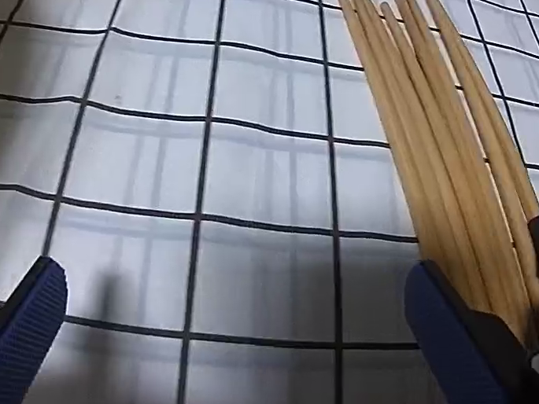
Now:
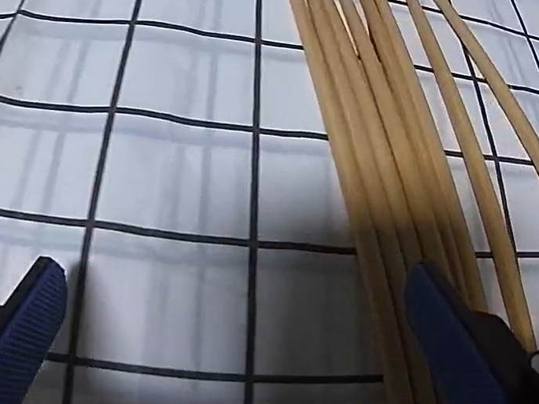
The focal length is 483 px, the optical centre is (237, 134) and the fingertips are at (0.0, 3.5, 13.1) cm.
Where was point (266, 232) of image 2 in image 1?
[346, 224]
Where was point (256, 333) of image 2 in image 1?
[342, 309]
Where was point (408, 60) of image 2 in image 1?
[450, 81]
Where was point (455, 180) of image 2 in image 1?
[492, 183]
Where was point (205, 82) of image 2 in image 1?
[285, 97]
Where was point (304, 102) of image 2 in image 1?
[368, 116]
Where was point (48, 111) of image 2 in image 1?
[148, 119]
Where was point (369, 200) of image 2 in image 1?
[426, 198]
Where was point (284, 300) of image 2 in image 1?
[363, 280]
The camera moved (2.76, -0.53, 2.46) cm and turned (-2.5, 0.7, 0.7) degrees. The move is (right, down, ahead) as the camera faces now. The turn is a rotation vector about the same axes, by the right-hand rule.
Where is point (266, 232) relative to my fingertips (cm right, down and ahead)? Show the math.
Same point in image 1: (346, 224)
Lens distortion: small
With the camera's turn undone = (346, 224) rotated by (2.5, -0.7, -0.7) degrees = (340, 201)
Shift in x = 340 - 266 = 74 px
Pixels from centre = 340 - 237 = 103 px
Depth = (focal length * move right - pixels from centre * move ahead) / shift = (483 * 2.76 - 103 * 2.46) / 74 = (1333.08 - 253.38) / 74 = 1079.7 / 74 = 14.6 cm
Right of the camera = (x - centre x) * depth / focal length = (266 - 237) * 14.6 / 483 = 0.9 cm
Down from the camera = (y - centre y) * depth / focal length = (232 - 134) * 14.6 / 483 = 3.0 cm
Offset = (right, down, depth) - fingertips = (0.9, 3.0, 14.6) - (0.0, 3.5, 13.1) = (0.9, -0.5, 1.5) cm
Between the fingers? no
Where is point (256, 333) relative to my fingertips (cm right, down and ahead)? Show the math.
Same point in image 1: (342, 309)
Lens distortion: too large to triangulate
Estimated depth: about 12.4 cm
Right of the camera: about 0.5 cm
Down from the camera: about 5.4 cm
Offset = (right, down, depth) - fingertips = (0.5, 5.4, 12.4) - (0.0, 3.5, 13.1) = (0.5, 1.9, -0.7) cm
Between the fingers? maybe
